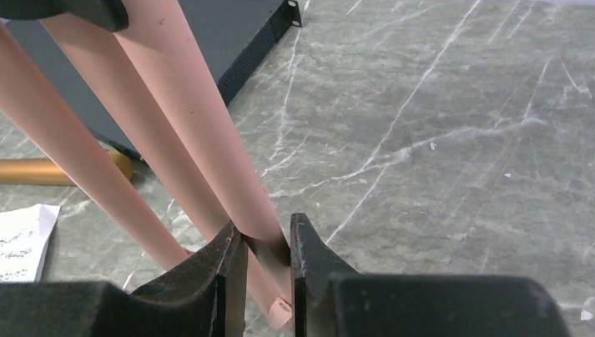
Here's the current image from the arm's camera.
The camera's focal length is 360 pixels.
Q1. At what distance from the camera does the spot at pixel x=368, y=5 appear?
A) 52.8 centimeters
B) 29.0 centimeters
C) 96.0 centimeters
A1. A

Q2. At what distance from the camera does the spot at pixel x=267, y=67 appear?
A) 28.7 centimeters
B) 49.8 centimeters
C) 16.5 centimeters
A2. B

Q3. At what distance from the camera does the spot at pixel x=316, y=259 appear?
A) 9.2 centimeters
B) 14.6 centimeters
A3. A

Q4. At what distance from the camera does the spot at pixel x=208, y=143 appear?
A) 7.0 centimeters
B) 9.8 centimeters
A4. B

Q5. At what distance from the camera does the spot at pixel x=433, y=304 appear?
A) 3.2 centimeters
B) 5.0 centimeters
A5. A

Q6. At what distance from the camera does the spot at pixel x=460, y=30 appear?
A) 31.0 centimeters
B) 72.8 centimeters
C) 111.7 centimeters
D) 47.5 centimeters
A6. D

Q7. Estimate the distance between the camera and the spot at pixel x=466, y=113.
A) 78.7 centimeters
B) 41.0 centimeters
A7. B

Q8. Length of the straight line joining the spot at pixel x=433, y=304 and the spot at pixel x=208, y=143?
A) 7.7 centimeters
B) 4.7 centimeters
C) 1.8 centimeters
D) 2.9 centimeters
A8. A

